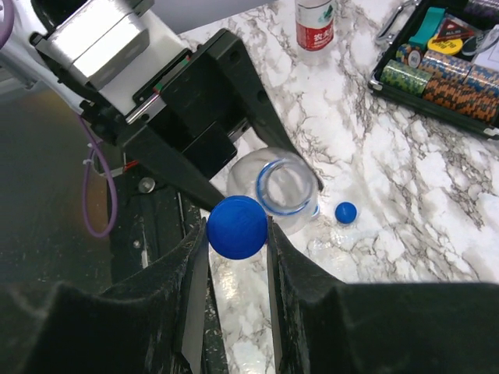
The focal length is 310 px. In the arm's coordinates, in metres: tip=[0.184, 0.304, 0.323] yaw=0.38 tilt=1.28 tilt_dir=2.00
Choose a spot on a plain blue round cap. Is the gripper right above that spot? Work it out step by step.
Plain blue round cap: at (236, 227)
Where the gripper would land: (239, 229)
Gap right in the image ≈ 0.001 m
Gap up in the image ≈ -0.001 m
Image right, in the arm's axes = (cos(yaw), sin(yaw)) = (cos(0.38), sin(0.38)) = (0.929, 0.371)
Image up, in the arm's axes = (-sin(yaw), cos(yaw)) = (-0.371, 0.929)
Move = gap right × image right + gap up × image up = 0.001 × (0.929, 0.371) + (-0.001) × (-0.371, 0.929) = (0.001, -0.001) m
Goal = tip + move = (0.184, 0.304) + (0.001, -0.001) = (0.185, 0.303) m
Length of the move = √(0.001² + (-0.001)²) = 0.001 m
Lined up (within 0.02 m)? 0.001 < 0.02, so yes
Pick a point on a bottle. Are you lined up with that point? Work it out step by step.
Bottle: at (313, 13)
Where the gripper would land: (239, 229)
Gap right in the image ≈ 0.069 m
Gap up in the image ≈ 0.372 m
Image right, in the arm's axes = (cos(yaw), sin(yaw)) = (cos(0.38), sin(0.38)) = (0.929, 0.371)
Image up, in the arm's axes = (-sin(yaw), cos(yaw)) = (-0.371, 0.929)
Move = gap right × image right + gap up × image up = 0.069 × (0.929, 0.371) + 0.372 × (-0.371, 0.929) = (-0.074, 0.371) m
Goal = tip + move = (0.184, 0.304) + (-0.074, 0.371) = (0.110, 0.675) m
Length of the move = √((-0.074)² + 0.371²) = 0.378 m
Lined up (within 0.02 m)? 0.378 ≥ 0.02, so no
